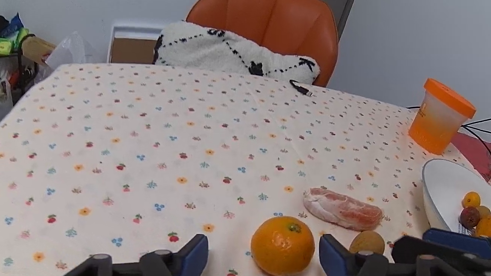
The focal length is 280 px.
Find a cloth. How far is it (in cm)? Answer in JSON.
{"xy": [184, 44], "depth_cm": 69.1}
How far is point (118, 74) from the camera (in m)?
0.333
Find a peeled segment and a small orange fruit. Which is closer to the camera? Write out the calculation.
Peeled segment: pixel (329, 206), depth ≈ 21.6 cm
Small orange fruit: pixel (472, 199), depth ≈ 28.3 cm
Compare the depths: 21.6 < 28.3
Answer: peeled segment
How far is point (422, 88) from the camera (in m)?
1.076
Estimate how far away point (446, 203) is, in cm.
28.7
